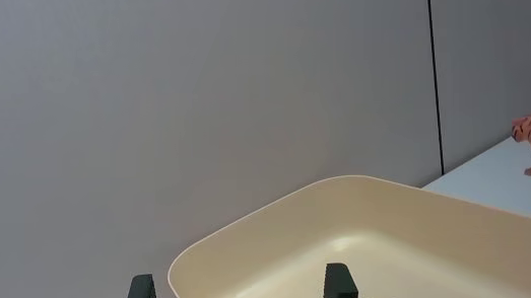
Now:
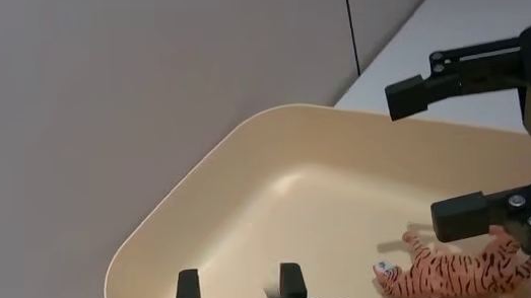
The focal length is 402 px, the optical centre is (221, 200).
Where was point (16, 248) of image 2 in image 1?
[120, 217]
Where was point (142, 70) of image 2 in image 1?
[241, 120]
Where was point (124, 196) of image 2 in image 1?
[204, 208]
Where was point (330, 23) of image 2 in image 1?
[416, 123]
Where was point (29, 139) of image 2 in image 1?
[152, 145]
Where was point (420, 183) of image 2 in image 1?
[462, 262]
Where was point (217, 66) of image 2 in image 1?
[302, 132]
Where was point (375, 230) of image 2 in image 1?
[409, 294]
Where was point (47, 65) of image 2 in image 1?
[177, 101]
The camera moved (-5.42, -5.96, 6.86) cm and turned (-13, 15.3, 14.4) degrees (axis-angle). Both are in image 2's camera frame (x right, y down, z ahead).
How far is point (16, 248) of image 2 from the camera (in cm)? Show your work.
In image 1: (120, 217)
Lens distortion: small
Without the rotation = (120, 217) rotated by (13, -15.3, -14.4) degrees = (-10, 165)
Disparity in y = 165 - 248 = -83 px
Pixels from centre = 165 - 200 = -35 px
Depth = (focal length · move down - pixels from centre · move ahead) / disparity = (402 · (-5.96) - (-35) · 6.86) / (-83) = (-2395.92 - (-240.1)) / (-83) = -2155.82 / (-83) = 26.0 cm
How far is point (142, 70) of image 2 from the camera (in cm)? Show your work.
In image 1: (241, 120)
Lens distortion: small
Without the rotation = (241, 120) rotated by (13, -15.3, -14.4) degrees = (95, 27)
Disparity in x = 95 - 142 = -47 px
Pixels from centre = 95 - 221 = -126 px
Depth = (focal length · move right - pixels from centre · move ahead) / disparity = (402 · (-5.42) - (-126) · 6.86) / (-47) = (-2178.84 - (-864.36)) / (-47) = -1314.48 / (-47) = 28.0 cm
